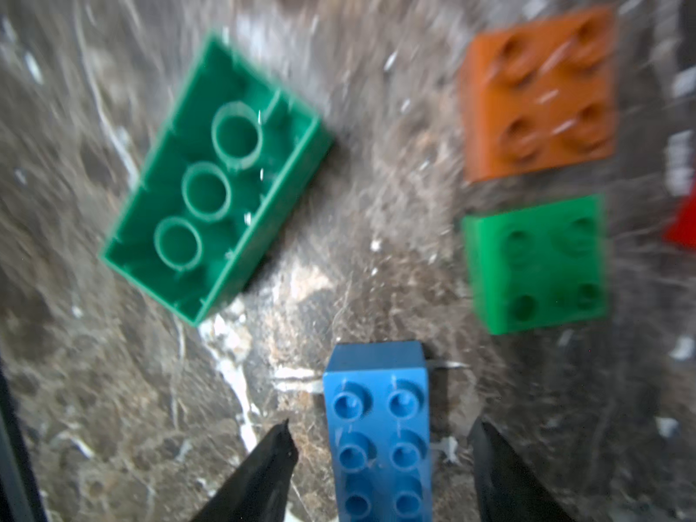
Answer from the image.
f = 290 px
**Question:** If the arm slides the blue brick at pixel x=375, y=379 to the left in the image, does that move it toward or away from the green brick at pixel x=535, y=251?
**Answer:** away from

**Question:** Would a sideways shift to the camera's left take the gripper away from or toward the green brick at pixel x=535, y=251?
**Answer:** away from

